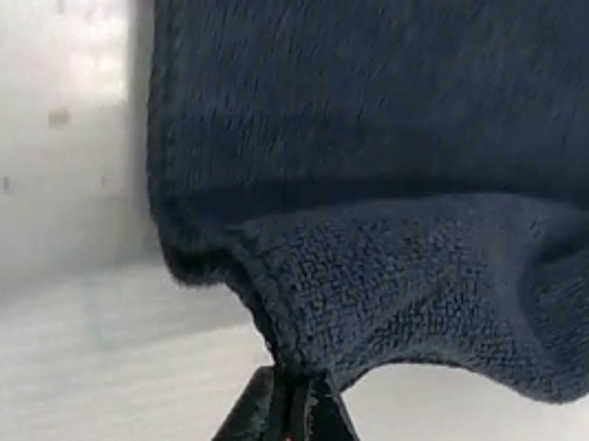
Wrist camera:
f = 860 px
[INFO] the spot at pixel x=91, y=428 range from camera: 7.6in
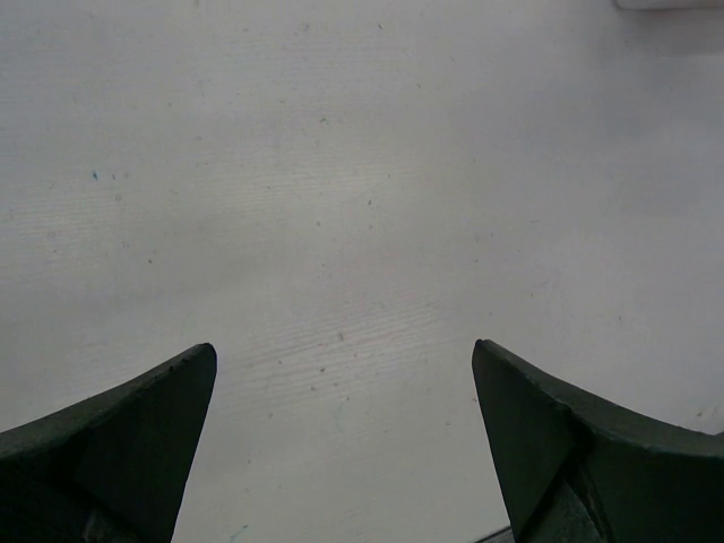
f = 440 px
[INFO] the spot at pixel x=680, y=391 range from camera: 18.6in
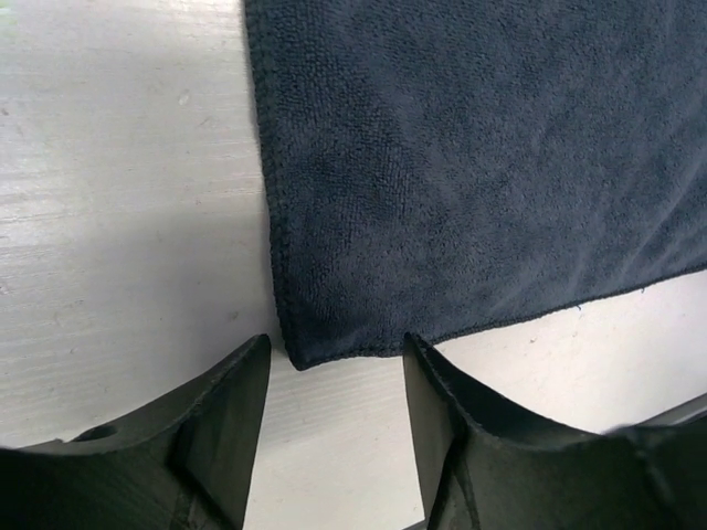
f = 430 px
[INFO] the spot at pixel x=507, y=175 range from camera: 6.4in
